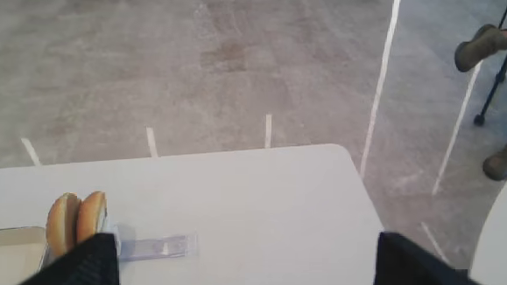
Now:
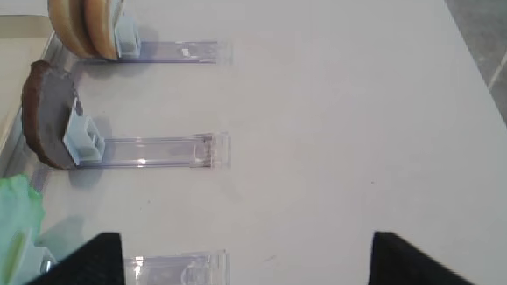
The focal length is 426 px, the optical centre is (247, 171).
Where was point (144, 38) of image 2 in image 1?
[123, 239]
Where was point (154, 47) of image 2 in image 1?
[132, 246]
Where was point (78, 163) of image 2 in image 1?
out of view
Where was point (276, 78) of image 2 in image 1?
[234, 267]
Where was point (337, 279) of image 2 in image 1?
out of view
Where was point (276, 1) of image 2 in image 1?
[230, 192]
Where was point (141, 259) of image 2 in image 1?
out of view
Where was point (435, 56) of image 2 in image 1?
[357, 237]
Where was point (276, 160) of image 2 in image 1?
out of view
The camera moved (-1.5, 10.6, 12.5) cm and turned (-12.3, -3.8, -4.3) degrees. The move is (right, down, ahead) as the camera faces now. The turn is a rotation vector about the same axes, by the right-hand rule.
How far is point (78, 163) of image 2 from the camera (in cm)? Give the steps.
In image 1: out of view, so can't triangulate
Estimated depth: about 38.7 cm
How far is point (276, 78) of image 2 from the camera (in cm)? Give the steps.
In image 1: (234, 267)
Lens distortion: small
Without the rotation = (234, 267) rotated by (12.3, 3.8, 4.3) degrees = (259, 174)
Disparity in y = 174 - 78 = 96 px
Pixels from centre = 174 - 171 = 3 px
Depth = (focal length * move down - pixels from centre * move ahead) / disparity = (426 * 10.6 - 3 * 12.5) / 96 = (4515.6 - 37.5) / 96 = 4478.1 / 96 = 46.6 cm
